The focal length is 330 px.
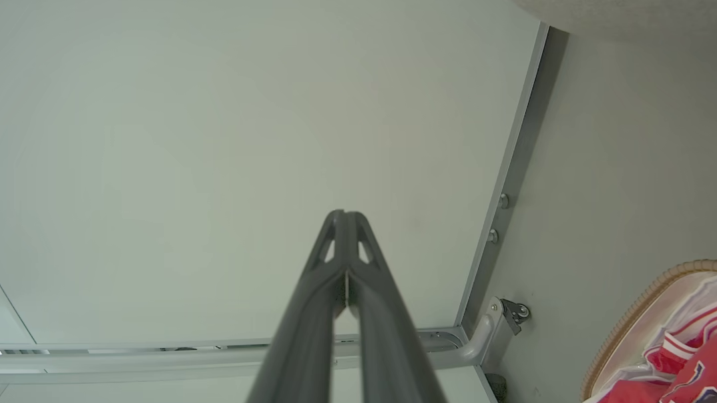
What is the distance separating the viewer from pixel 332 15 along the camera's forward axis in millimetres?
543

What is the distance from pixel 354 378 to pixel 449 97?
663 millimetres

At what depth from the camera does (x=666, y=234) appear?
47.4 cm

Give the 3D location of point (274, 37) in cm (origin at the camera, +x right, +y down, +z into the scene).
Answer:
(-14.3, -28.2, 54.5)

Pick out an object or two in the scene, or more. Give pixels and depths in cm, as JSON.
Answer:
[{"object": "clothing", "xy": [695, 375], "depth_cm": 29.5}]

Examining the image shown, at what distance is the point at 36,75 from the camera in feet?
1.637

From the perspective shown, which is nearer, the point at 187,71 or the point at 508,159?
the point at 187,71

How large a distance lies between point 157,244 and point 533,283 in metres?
0.836

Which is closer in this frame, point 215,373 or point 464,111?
point 464,111

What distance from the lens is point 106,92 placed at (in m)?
0.533

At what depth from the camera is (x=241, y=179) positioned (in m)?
0.658

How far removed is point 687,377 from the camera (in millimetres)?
303

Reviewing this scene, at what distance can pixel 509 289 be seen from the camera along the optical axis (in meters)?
0.839

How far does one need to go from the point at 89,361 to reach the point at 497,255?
1.068 metres

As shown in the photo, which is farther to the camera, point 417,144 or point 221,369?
point 221,369

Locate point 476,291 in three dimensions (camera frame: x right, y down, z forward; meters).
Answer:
(0.346, 0.265, 1.002)

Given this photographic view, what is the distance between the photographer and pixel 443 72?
2.020 feet

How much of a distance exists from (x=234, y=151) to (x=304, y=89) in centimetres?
18.4
